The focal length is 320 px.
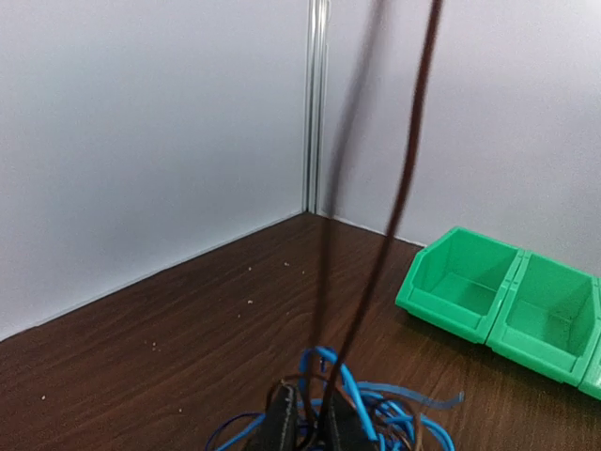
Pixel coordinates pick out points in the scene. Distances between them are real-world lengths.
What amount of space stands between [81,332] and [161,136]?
0.991 ft

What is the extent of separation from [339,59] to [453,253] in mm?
471

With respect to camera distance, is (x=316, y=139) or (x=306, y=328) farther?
(x=316, y=139)

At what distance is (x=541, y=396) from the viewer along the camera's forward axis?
24.1cm

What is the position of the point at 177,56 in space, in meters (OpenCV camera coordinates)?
(-0.201, -0.275, 0.408)

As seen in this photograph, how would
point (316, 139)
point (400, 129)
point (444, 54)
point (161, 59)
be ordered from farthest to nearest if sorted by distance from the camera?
1. point (316, 139)
2. point (400, 129)
3. point (444, 54)
4. point (161, 59)

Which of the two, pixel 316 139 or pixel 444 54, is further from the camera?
pixel 316 139

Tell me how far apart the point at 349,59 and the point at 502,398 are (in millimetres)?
657

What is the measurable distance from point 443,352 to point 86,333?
0.43 meters

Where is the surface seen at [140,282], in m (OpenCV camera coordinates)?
(-0.252, 0.071, 0.427)

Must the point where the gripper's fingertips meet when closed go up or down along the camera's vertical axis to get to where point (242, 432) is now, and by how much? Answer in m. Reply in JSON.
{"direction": "down", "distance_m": 0.111}

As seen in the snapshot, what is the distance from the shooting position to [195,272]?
46.5 cm

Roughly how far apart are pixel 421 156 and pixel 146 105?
495 millimetres

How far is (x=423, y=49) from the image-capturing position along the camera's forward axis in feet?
1.66

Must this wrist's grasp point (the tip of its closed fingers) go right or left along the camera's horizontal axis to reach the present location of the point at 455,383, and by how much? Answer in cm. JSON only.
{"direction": "right", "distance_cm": 15.0}

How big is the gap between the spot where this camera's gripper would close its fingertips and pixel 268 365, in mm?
228

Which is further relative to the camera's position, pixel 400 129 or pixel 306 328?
pixel 400 129

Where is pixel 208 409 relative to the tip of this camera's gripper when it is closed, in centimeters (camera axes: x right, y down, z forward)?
(-9.1, 10.4, 15.3)

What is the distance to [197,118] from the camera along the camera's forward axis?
47.4cm

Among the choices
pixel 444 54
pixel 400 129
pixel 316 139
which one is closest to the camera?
pixel 444 54

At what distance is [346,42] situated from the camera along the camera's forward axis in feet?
1.95

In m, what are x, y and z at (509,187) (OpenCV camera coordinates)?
(0.363, -0.086, 0.489)

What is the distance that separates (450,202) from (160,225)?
0.53 meters

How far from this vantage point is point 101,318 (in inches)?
13.53

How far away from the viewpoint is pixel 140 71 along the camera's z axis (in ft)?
1.21

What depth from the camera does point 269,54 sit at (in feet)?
1.80

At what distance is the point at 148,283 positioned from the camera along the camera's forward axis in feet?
1.40
